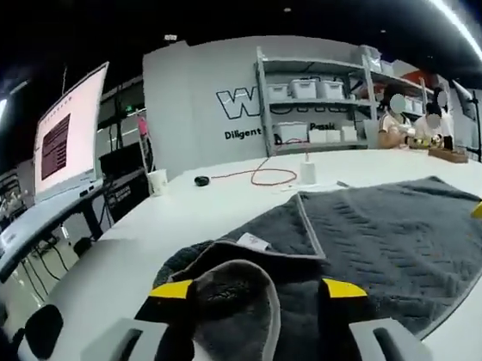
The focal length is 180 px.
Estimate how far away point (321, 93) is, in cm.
188.5
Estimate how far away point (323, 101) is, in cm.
185.0
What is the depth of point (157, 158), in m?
2.28
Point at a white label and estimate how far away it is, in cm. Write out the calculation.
Pixel: (249, 241)
Edge pixels: (240, 237), (267, 246)
Size in the image = √((267 - 240)² + (246 - 237)²) = 28 px
Real size ≈ 3.0 cm
Distance from the camera = focal length × real size / size in the image = 180 × 3.0 / 28 = 19.3 cm
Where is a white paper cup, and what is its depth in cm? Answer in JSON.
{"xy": [157, 177], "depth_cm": 54.3}
